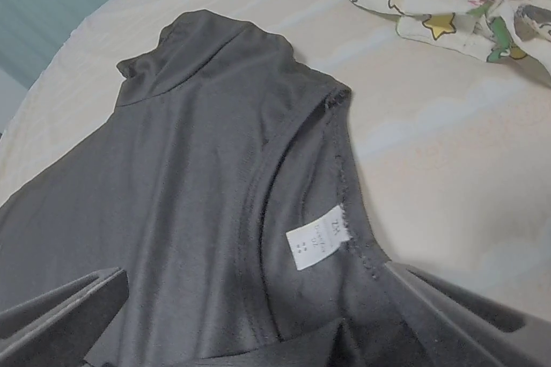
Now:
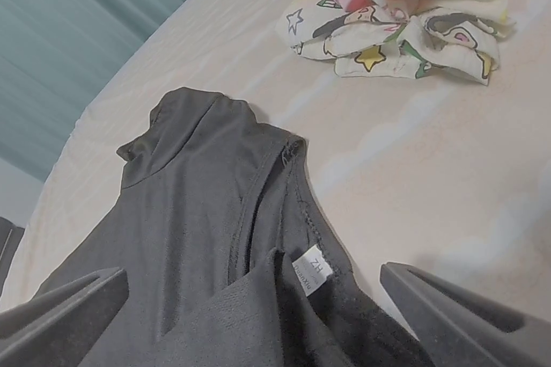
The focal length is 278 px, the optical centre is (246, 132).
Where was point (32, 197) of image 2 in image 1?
[14, 102]
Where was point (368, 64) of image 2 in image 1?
[436, 31]
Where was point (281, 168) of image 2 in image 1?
[321, 115]
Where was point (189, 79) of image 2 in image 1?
[212, 3]
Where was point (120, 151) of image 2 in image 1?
[120, 65]
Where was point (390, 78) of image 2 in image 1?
[458, 53]
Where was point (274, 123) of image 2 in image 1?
[314, 67]
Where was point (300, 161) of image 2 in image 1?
[343, 113]
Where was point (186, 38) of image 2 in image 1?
out of view
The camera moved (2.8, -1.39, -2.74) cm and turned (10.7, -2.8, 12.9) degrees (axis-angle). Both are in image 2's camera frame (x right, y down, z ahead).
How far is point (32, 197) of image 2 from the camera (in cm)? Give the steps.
In image 1: (14, 102)
Lens distortion: too large to triangulate
Depth ~ 200.7 cm
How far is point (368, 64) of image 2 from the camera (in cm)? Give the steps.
In image 1: (436, 31)
Lens distortion: too large to triangulate
Depth ~ 18.3 cm
